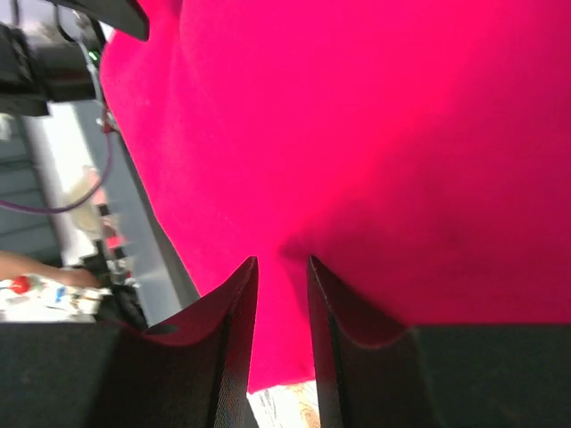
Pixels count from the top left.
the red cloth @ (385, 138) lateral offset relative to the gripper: Right by 31 millimetres
